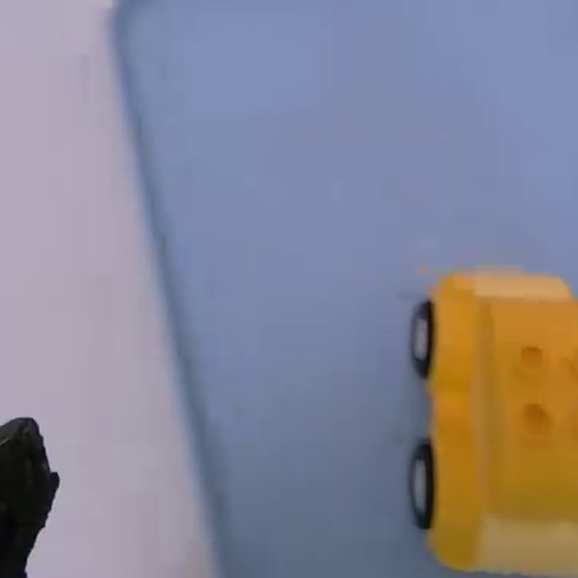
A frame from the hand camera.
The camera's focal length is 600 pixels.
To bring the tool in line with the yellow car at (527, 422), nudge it right.
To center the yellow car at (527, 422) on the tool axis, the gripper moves 5.1 cm right and 4.1 cm down.
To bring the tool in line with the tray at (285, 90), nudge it left.
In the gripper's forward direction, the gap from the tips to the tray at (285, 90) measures 21.4 cm.
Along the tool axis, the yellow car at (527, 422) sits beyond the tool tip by 4.9 cm.
